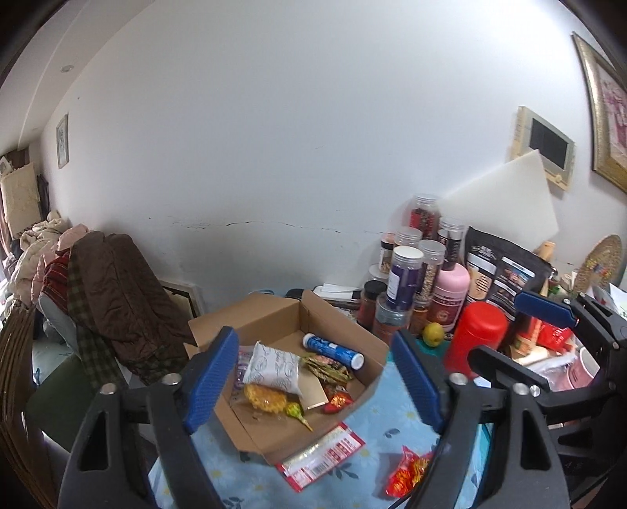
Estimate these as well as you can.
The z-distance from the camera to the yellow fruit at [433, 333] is 477 mm.
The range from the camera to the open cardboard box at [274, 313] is 476 mm.
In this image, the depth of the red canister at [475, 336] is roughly 343 mm.
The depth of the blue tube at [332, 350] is 421 mm.
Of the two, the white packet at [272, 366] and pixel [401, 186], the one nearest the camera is the white packet at [272, 366].
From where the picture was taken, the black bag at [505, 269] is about 388 mm away.
